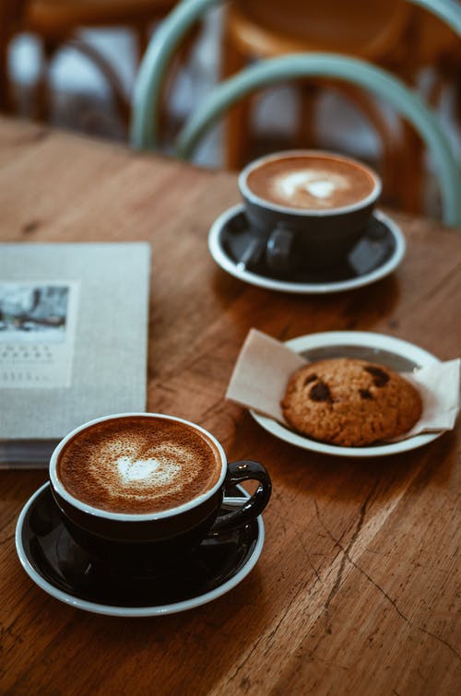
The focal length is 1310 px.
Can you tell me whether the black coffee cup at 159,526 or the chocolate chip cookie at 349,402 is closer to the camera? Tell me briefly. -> Looks like the black coffee cup.
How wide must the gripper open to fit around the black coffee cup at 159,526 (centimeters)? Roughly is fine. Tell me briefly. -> Approximately 9 cm.
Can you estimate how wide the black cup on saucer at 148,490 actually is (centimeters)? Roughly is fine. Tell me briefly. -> About 9 cm.
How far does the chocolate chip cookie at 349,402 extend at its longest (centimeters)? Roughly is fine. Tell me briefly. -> Best guess, 9 cm.
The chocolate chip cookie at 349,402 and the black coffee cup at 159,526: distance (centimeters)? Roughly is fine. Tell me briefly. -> Approximately 21 cm.
